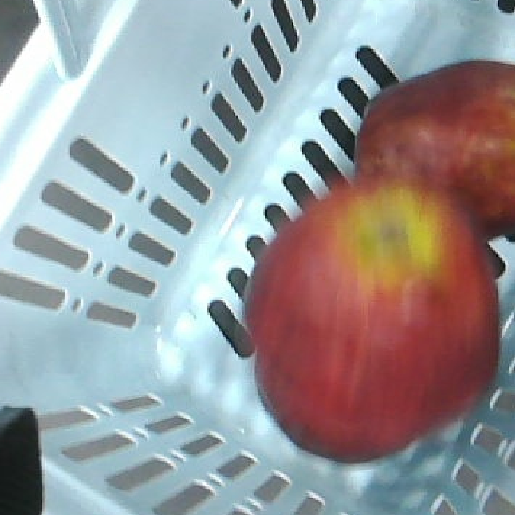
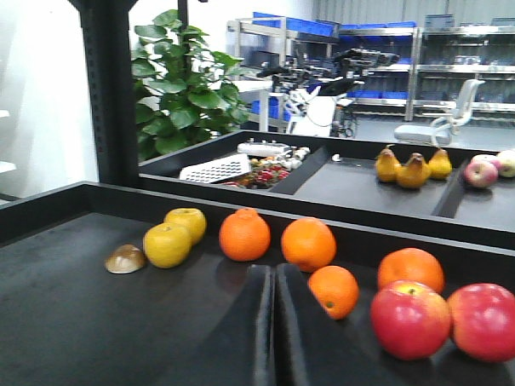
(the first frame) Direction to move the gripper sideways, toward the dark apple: right.
